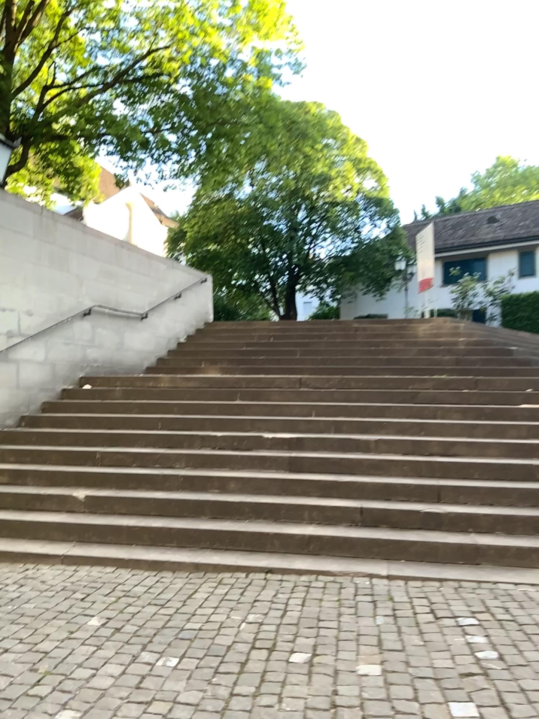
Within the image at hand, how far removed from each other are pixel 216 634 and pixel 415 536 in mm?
1768

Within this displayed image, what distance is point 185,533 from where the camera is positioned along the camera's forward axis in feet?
15.6

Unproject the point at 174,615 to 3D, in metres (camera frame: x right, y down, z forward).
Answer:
(-0.54, 1.52, 3.45)

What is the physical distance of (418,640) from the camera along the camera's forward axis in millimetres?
3064

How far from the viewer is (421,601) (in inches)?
141

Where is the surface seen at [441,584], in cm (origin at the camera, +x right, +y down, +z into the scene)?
(111, 150, 386)

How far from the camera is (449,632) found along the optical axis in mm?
3154

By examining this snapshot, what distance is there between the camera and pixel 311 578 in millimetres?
4016

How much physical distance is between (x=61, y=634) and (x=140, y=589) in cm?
71

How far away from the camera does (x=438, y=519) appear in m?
4.47

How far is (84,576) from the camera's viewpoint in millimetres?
4152

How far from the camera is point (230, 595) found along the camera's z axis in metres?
3.73

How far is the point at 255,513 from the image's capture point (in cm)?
480

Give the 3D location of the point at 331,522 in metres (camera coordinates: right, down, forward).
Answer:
(0.49, 1.32, 4.62)
